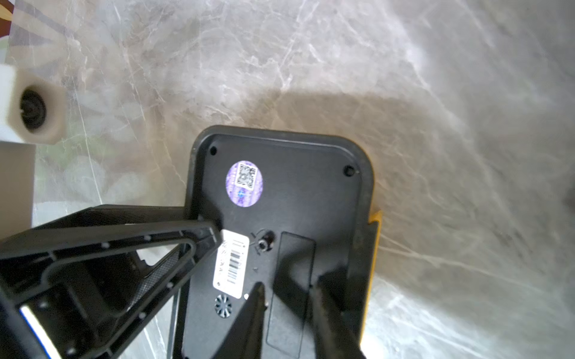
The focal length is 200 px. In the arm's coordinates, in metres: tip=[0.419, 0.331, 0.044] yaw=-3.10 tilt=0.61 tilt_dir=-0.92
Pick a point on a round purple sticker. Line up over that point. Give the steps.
Round purple sticker: at (244, 181)
Spot straight below the gripper: (289, 291)
Gap right in the image ≈ -0.026 m
Gap up in the image ≈ 0.049 m
Image right, in the arm's axes = (cos(yaw), sin(yaw)) = (cos(-3.10), sin(-3.10)) = (-0.999, -0.042)
Image up, in the arm's axes = (-sin(yaw), cos(yaw)) = (0.042, -0.999)
Move = gap right * image right + gap up * image up = -0.026 * (-0.999, -0.042) + 0.049 * (0.042, -0.999) = (0.028, -0.048) m
Target = tip + move = (0.419, 0.331) + (0.028, -0.048) = (0.447, 0.283) m
Distance to move = sqrt(0.028^2 + (-0.048)^2) = 0.056 m
Lined up before the move (within 0.02 m)? 0.056 >= 0.02, so no
